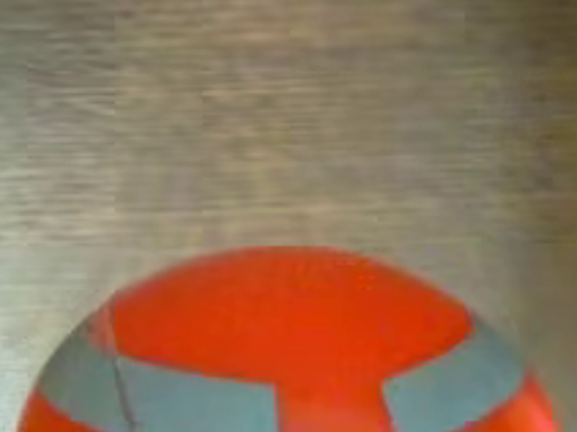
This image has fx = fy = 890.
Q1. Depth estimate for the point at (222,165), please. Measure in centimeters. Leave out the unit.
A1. 14.9

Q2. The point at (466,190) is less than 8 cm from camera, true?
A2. Nope

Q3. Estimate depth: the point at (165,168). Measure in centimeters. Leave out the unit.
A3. 14.9

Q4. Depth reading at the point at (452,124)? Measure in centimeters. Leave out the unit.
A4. 14.5

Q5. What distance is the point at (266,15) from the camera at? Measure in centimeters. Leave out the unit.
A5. 13.7

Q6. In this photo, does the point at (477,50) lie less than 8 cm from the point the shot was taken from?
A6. Nope

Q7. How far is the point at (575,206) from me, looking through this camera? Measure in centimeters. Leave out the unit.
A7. 15.3

